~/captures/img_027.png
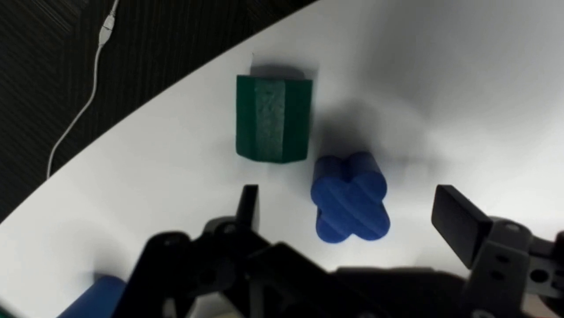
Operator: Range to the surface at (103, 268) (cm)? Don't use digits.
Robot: Twenty-three centimetres
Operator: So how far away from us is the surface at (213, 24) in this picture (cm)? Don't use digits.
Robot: Eighty-four centimetres
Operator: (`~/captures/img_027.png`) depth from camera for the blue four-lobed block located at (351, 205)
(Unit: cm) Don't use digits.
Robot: Sixteen centimetres
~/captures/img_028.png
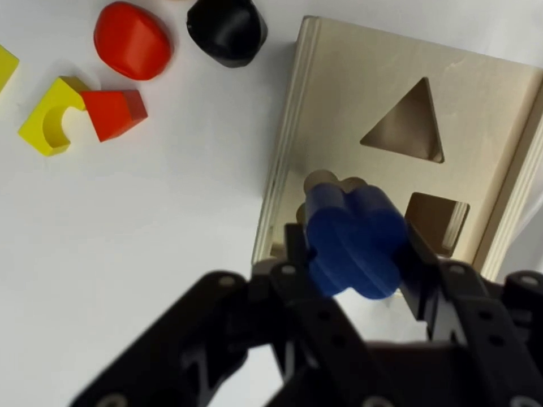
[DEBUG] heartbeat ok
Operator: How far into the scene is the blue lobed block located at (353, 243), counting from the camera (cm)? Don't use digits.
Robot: Fifteen centimetres
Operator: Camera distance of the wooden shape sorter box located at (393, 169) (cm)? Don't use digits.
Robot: Twenty-three centimetres
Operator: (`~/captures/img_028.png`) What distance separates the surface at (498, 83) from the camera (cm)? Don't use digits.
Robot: Twenty-two centimetres
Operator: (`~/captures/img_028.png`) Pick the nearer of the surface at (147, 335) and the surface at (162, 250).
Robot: The surface at (147, 335)
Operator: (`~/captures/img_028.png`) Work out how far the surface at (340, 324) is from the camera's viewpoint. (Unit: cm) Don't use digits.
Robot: Nine centimetres
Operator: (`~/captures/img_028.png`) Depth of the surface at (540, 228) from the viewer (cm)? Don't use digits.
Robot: Twenty-six centimetres
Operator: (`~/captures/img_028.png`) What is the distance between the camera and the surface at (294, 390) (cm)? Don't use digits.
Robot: Eight centimetres
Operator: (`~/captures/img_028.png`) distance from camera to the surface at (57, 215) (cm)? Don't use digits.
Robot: Thirty-eight centimetres
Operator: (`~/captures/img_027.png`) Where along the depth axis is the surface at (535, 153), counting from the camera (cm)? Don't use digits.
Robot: Eighteen centimetres
